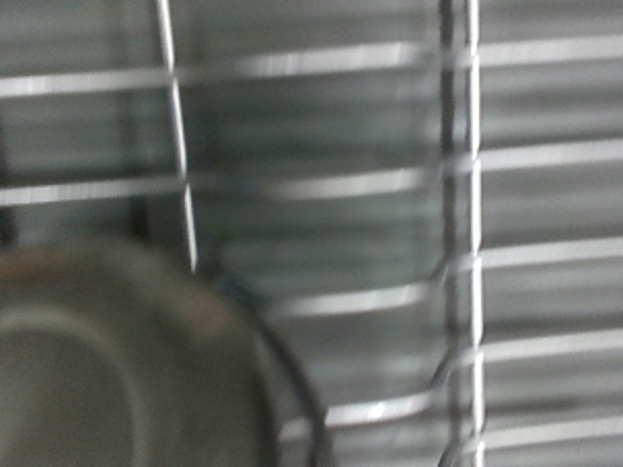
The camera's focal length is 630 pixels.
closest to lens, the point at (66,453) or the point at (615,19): point at (66,453)
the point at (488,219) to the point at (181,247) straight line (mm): 106
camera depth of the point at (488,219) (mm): 218
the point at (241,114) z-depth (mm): 211
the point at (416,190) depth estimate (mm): 217
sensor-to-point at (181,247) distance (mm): 217
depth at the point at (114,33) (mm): 204
